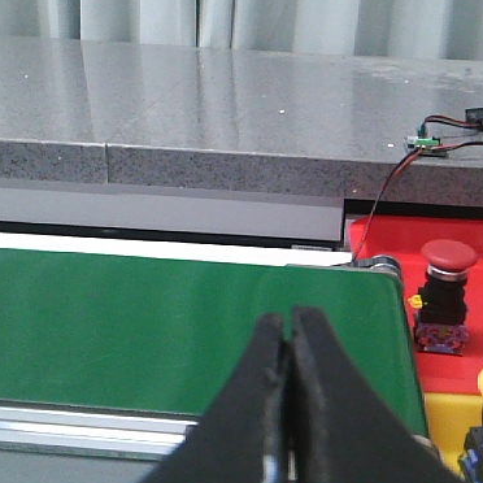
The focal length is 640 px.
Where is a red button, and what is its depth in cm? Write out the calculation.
Location: (451, 256)
Endpoints: (422, 249), (475, 262)
Span in the image = sqrt((475 - 422)^2 + (262 - 249)^2) = 55 px
Physical span ≈ 3.6 cm
Distance from the camera = focal length * physical span / span in the image = 640 * 3.6 / 55 = 41.9 cm
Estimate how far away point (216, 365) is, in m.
0.327
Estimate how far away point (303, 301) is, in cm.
38.6
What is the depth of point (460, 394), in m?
0.374
